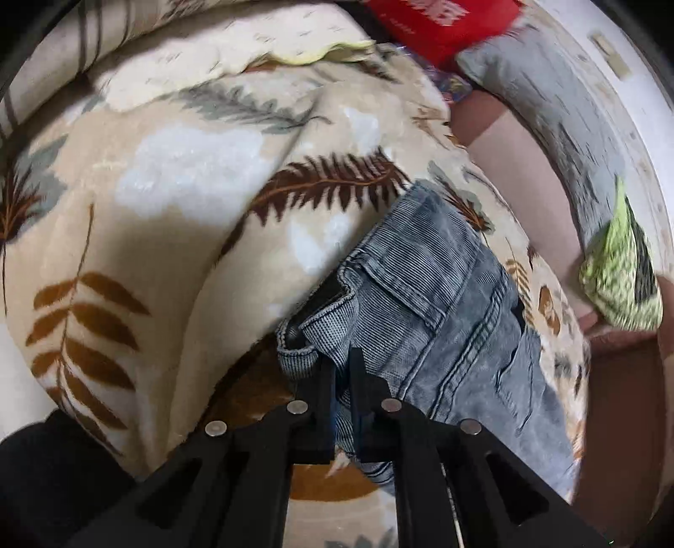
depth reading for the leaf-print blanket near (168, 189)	11.4 cm.
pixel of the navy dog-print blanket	Not in frame.
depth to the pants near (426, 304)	13.7 cm.
